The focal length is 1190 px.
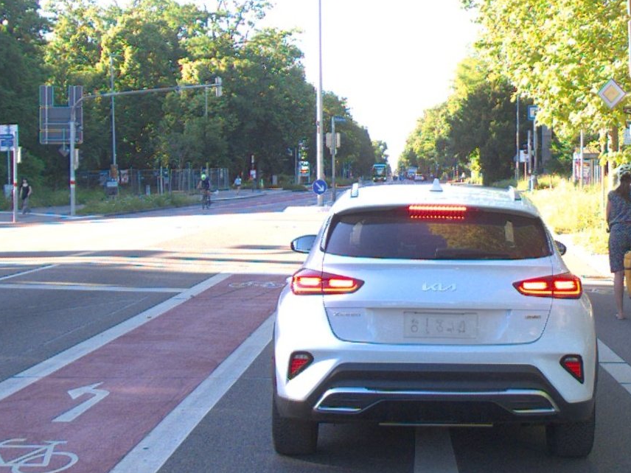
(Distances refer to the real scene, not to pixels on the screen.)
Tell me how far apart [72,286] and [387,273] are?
1148cm

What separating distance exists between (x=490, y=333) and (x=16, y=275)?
14.0m

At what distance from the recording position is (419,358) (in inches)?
238

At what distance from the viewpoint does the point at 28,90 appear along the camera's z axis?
69168mm

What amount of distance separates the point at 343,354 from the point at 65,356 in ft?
16.8

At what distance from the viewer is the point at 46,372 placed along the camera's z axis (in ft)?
32.2

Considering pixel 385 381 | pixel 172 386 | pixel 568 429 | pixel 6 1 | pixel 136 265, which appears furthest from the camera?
pixel 6 1

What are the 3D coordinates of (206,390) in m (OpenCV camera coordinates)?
(-0.79, 1.08, 9.00)

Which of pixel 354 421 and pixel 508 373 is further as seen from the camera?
pixel 354 421

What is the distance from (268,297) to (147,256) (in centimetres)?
799

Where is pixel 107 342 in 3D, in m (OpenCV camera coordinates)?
(-1.92, 0.94, 11.53)

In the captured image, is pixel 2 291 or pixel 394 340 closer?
pixel 394 340

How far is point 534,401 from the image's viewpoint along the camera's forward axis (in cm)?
603

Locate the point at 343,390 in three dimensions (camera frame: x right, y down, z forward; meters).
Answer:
(0.15, 0.75, 6.14)

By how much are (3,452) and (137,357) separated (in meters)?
3.51

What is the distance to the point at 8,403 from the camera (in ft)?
27.9

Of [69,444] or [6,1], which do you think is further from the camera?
[6,1]

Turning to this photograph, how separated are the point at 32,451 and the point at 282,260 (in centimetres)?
1518

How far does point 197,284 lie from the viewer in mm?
17453

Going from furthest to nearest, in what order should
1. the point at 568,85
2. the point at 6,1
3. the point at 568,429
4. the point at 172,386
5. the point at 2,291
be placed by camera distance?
the point at 6,1 > the point at 568,85 > the point at 2,291 > the point at 172,386 > the point at 568,429

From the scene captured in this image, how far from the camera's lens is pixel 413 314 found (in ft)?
20.1

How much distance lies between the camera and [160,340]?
1155cm

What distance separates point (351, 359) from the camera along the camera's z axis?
617 cm
